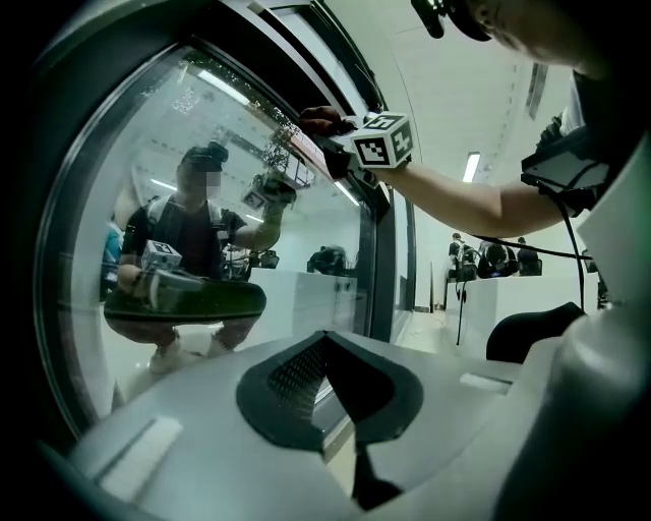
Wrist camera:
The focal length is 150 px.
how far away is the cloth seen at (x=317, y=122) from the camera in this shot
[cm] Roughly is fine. 23 centimeters.
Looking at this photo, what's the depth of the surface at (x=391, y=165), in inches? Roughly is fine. 8 inches.
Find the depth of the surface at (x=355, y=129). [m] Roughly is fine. 0.24 meters.
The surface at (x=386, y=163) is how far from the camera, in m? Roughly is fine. 0.21 meters.
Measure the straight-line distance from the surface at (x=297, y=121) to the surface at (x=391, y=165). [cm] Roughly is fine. 29 centimeters.
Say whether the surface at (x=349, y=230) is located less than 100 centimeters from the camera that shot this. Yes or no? Yes.
